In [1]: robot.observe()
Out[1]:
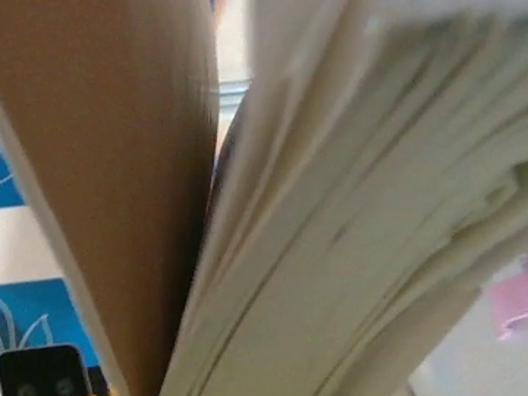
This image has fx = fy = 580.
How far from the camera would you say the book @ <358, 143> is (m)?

Its depth is about 0.053m.

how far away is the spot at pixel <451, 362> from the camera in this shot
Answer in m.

It's about 0.445m away.

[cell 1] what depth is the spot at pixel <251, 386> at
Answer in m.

The spot at pixel <251, 386> sits about 0.059m away.

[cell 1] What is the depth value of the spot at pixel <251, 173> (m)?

It's about 0.054m away.

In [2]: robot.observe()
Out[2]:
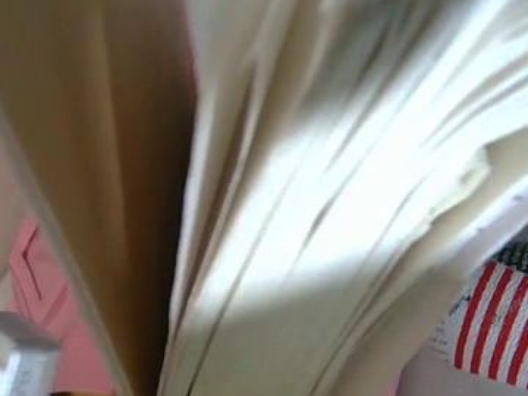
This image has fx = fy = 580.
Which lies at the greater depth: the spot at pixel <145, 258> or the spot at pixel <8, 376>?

The farther one is the spot at pixel <8, 376>.

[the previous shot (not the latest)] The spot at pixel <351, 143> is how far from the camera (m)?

0.053m, roughly.

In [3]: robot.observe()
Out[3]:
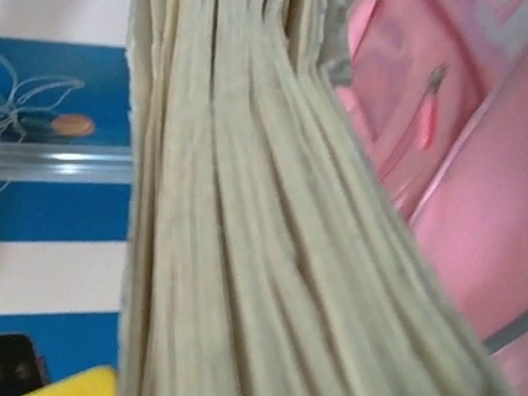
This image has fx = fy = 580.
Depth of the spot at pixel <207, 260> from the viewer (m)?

I'd estimate 0.061m.

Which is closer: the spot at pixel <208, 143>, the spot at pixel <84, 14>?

Looks like the spot at pixel <208, 143>.

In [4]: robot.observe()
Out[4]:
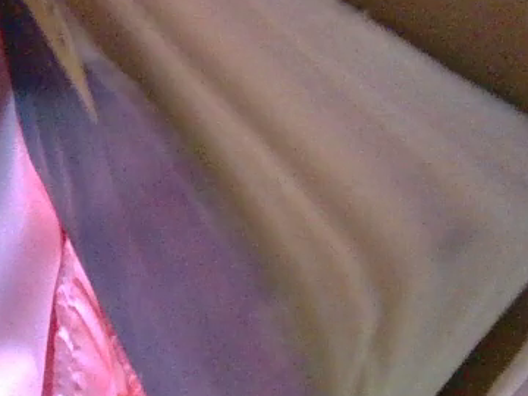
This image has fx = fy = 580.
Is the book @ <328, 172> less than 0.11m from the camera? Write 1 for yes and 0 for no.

1

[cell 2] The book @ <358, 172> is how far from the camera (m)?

Estimated at 0.055m.

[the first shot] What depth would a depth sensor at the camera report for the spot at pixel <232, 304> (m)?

Approximately 0.055m.

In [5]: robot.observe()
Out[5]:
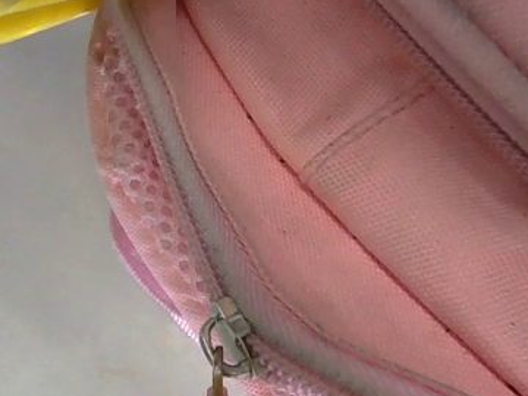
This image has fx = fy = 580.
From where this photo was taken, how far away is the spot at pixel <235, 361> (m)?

Close to 0.110m.

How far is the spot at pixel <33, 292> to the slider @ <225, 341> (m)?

About 0.116m apart.

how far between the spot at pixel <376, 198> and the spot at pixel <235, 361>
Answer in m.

About 0.043m apart.

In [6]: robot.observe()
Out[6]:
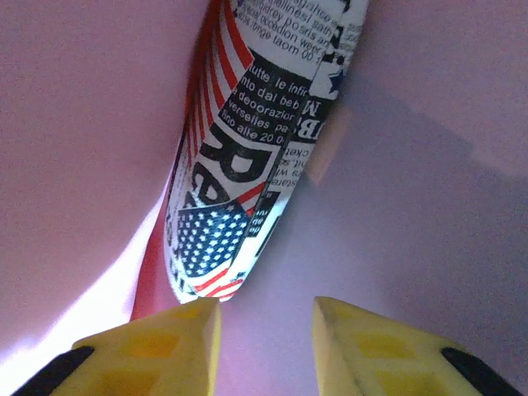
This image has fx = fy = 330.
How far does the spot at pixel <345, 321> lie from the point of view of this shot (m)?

Maybe 0.074m.

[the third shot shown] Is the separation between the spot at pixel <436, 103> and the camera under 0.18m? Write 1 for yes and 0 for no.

0

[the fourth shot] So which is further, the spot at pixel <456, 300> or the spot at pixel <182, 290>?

The spot at pixel <182, 290> lies farther out.

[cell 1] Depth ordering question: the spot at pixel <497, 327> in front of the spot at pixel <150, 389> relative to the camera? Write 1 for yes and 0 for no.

0

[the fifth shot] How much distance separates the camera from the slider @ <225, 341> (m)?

It's 0.108m away.

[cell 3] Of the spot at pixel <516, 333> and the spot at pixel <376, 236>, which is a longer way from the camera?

The spot at pixel <516, 333> is the farther one.

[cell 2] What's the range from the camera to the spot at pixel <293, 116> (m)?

About 0.052m from the camera.

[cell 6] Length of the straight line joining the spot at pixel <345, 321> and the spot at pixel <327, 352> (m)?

Just about 0.008m.

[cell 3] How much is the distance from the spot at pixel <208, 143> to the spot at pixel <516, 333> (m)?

Close to 0.229m.

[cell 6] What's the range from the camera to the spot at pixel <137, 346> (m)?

Its depth is about 0.069m.

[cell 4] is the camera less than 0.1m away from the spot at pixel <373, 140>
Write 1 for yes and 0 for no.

1

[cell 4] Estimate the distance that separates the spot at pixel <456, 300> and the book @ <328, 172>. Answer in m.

That's roughly 0.020m.

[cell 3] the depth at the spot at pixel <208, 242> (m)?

Depth: 0.061m.

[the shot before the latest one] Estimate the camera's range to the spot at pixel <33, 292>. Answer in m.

Looks like 0.197m.

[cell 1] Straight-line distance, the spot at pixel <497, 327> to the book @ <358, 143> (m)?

My estimate is 0.360m.

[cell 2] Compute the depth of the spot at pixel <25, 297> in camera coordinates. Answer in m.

I'd estimate 0.520m.

